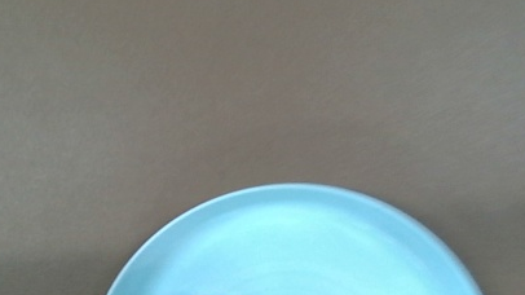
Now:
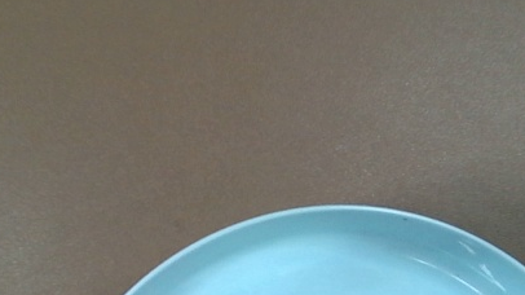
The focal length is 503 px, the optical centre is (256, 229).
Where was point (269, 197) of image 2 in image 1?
[290, 168]
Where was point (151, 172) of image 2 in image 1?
[210, 132]
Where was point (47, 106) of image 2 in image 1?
[145, 67]
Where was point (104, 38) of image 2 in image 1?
[195, 23]
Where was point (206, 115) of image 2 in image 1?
[258, 98]
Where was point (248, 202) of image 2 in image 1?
[275, 169]
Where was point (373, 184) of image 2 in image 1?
[368, 175]
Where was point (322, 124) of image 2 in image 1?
[342, 122]
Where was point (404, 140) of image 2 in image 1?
[400, 147]
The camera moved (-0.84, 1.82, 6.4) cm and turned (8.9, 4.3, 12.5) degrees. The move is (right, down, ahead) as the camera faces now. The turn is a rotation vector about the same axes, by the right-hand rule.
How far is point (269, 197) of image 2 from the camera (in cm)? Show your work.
In image 1: (290, 168)
Lens distortion: small
Without the rotation = (290, 168) rotated by (-8.9, -4.3, -12.5) degrees = (247, 244)
Shift in y = 244 - 197 = 47 px
Pixels from centre = 244 - 229 = 15 px
Depth = (focal length * move down - pixels from centre * move ahead) / shift = (503 * 1.82 - 15 * 6.4) / 47 = (915.46 - 96) / 47 = 819.46 / 47 = 17.4 cm
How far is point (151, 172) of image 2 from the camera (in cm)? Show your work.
In image 1: (210, 132)
Lens distortion: small
Without the rotation = (210, 132) rotated by (-8.9, -4.3, -12.5) degrees = (161, 226)
Shift in y = 226 - 172 = 54 px
Pixels from centre = 226 - 229 = -3 px
Depth = (focal length * move down - pixels from centre * move ahead) / shift = (503 * 1.82 - (-3) * 6.4) / 54 = (915.46 - (-19.2)) / 54 = 934.66 / 54 = 17.3 cm
